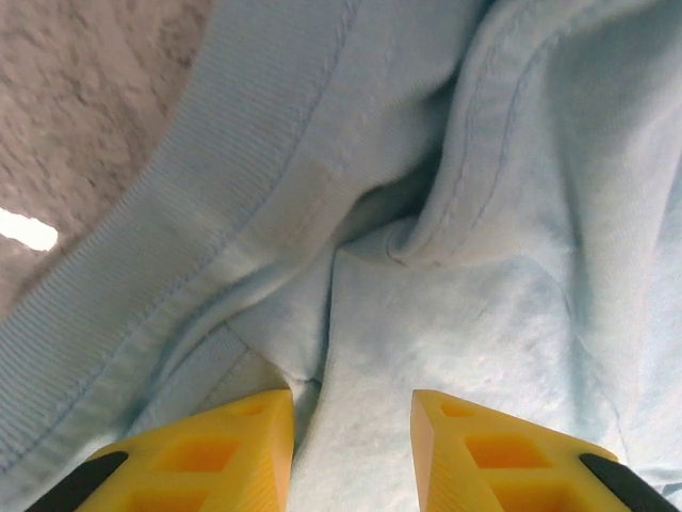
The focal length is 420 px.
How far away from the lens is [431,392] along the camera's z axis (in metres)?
0.087

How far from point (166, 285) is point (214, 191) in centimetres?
2.1

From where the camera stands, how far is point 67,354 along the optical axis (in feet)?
0.260

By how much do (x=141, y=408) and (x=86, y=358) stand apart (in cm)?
1.6

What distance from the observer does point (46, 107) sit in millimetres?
63

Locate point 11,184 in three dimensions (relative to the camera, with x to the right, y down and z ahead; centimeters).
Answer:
(-5.3, -1.2, 6.6)

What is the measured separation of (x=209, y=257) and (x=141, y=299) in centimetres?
1.6

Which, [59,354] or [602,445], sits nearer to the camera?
[59,354]

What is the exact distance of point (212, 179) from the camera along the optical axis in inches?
2.85

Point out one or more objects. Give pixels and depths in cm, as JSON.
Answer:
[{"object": "ribbed collar", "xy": [180, 236], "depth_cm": 7.6}]

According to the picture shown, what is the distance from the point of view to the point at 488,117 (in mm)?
72

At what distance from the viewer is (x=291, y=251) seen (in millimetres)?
78

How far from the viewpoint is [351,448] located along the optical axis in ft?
0.369

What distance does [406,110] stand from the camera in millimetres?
72

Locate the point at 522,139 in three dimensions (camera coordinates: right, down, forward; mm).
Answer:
(32, -22, 76)

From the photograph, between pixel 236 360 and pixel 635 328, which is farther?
pixel 635 328

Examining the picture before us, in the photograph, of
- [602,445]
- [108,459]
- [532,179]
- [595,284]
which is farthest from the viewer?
[602,445]

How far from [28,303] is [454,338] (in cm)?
9.4
